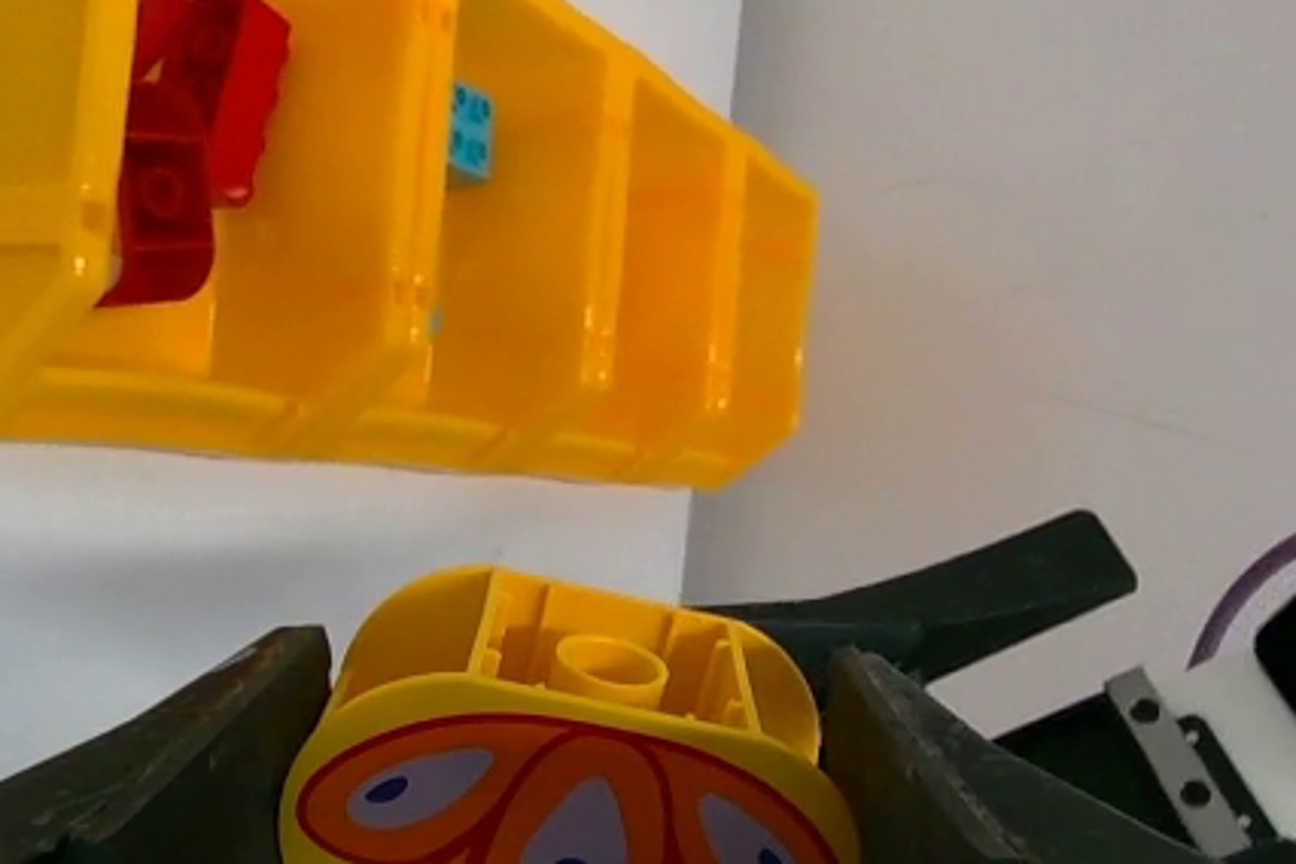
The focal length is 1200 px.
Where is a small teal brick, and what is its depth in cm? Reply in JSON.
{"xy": [473, 117], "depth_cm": 45.6}
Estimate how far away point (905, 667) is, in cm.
25.0
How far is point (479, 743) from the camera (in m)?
0.119
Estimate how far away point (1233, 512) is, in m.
0.659
